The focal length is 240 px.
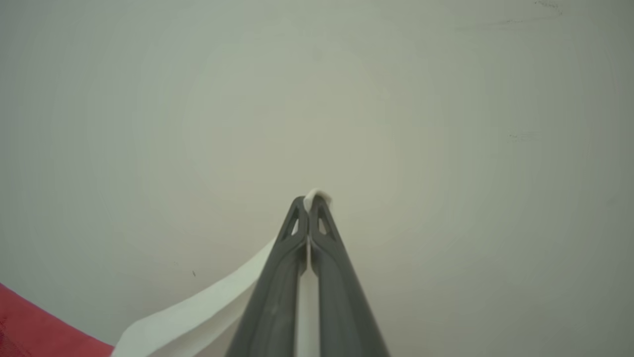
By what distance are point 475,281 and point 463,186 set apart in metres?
0.11

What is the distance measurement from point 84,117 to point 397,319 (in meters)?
0.60

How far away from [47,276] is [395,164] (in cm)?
78.4

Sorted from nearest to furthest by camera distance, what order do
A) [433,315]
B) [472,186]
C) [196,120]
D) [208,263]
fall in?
[433,315] < [472,186] < [208,263] < [196,120]

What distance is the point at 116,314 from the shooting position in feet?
1.42

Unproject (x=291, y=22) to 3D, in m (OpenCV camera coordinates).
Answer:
(-0.033, -0.216, 0.334)

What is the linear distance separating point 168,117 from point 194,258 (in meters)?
0.23

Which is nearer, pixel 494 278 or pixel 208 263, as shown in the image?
pixel 494 278

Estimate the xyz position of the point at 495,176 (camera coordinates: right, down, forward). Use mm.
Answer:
(220, -1, 291)

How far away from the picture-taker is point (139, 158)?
15.84 inches

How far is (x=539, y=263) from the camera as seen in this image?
0.28m

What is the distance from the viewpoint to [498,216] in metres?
0.28

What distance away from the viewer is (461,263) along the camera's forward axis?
0.845 feet

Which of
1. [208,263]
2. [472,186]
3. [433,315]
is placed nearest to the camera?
[433,315]

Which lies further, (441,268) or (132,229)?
(132,229)

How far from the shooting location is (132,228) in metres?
0.39

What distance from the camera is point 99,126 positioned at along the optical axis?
16.57 inches

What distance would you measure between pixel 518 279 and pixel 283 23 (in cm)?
43.7

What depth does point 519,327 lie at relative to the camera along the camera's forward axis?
0.779ft

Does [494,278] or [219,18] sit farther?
[219,18]

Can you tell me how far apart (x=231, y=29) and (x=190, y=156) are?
206 mm

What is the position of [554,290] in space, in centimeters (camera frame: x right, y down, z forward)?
(28.0, 13.3, 26.9)

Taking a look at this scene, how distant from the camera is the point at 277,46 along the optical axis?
342mm
